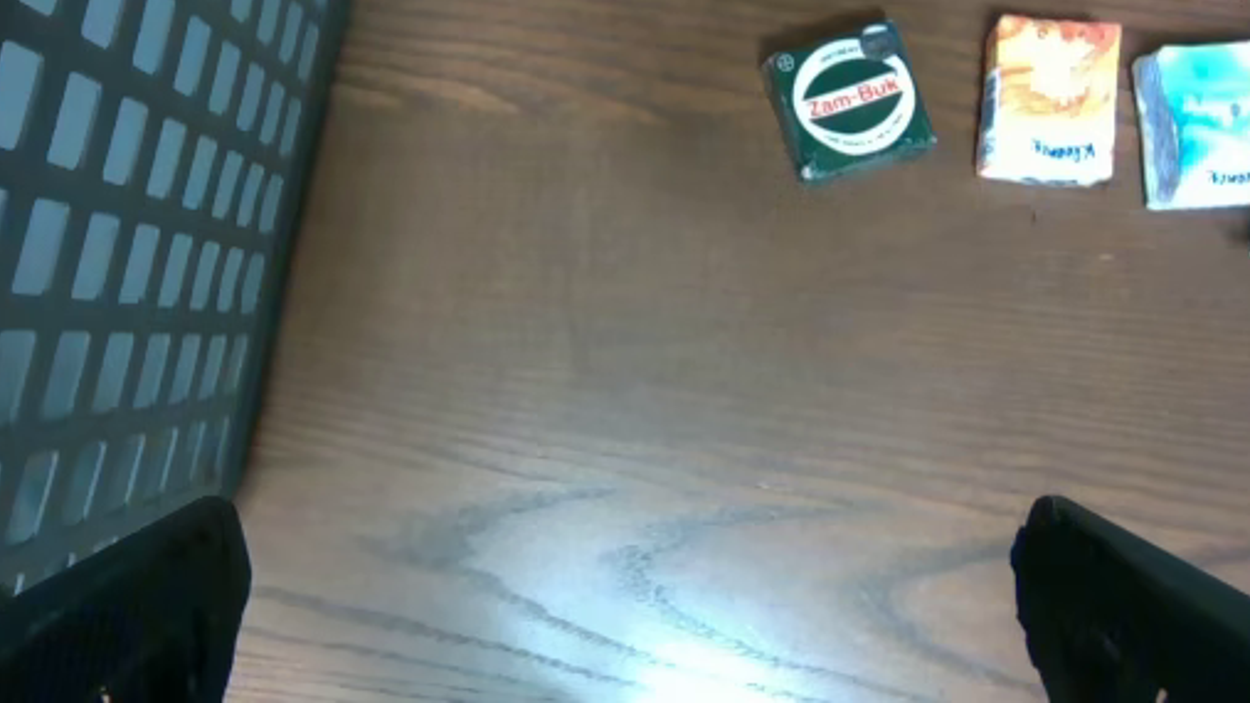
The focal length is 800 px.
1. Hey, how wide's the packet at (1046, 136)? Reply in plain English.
Measured across, the packet at (1046, 136) comes to 5.6 cm.
